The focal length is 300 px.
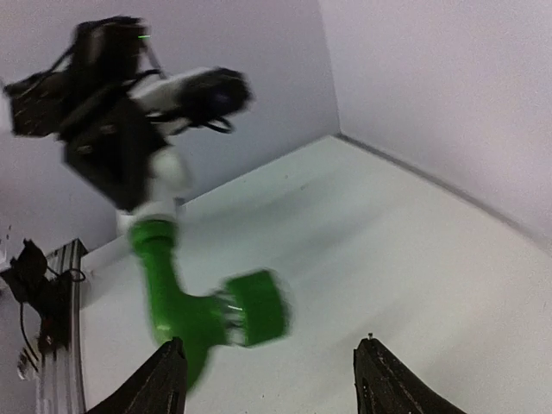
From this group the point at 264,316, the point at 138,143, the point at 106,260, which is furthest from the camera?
the point at 106,260

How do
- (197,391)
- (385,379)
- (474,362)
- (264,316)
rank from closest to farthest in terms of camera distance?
(385,379) < (264,316) < (474,362) < (197,391)

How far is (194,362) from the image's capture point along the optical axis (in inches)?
5.00

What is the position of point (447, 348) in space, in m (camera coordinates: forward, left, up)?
(0.272, -0.203, -0.162)

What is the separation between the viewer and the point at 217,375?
32.4 cm

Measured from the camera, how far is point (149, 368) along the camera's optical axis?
0.238ft

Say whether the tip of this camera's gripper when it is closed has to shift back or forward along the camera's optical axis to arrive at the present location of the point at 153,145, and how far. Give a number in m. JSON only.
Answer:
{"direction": "forward", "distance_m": 0.090}

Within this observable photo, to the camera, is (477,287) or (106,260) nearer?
(477,287)

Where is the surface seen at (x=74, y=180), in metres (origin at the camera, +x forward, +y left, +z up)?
(0.550, 0.424, 0.058)

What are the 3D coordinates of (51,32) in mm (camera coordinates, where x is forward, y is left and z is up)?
(390, 415, 333)

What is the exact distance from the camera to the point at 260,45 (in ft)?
1.989

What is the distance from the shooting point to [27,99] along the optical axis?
0.692 ft

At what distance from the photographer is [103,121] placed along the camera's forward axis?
17.0cm

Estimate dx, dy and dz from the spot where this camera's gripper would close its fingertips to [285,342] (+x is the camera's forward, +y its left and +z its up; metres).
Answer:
(0.248, -0.017, -0.116)

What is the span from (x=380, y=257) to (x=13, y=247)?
759mm

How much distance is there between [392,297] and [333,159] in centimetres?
37.0

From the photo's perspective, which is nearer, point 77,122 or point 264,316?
point 264,316

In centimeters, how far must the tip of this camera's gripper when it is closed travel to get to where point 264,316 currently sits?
4.5

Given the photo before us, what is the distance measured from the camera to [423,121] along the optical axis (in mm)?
524

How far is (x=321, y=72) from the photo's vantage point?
70.6 centimetres

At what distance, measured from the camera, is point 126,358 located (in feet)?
1.203

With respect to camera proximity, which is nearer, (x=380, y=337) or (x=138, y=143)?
(x=138, y=143)

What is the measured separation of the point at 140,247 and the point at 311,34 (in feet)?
2.267

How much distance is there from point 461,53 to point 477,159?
188 millimetres

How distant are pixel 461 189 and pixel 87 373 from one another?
722 millimetres

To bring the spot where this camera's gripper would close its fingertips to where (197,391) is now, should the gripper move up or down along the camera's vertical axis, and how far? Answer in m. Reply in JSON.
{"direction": "down", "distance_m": 0.175}

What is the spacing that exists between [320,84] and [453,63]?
38.0 cm
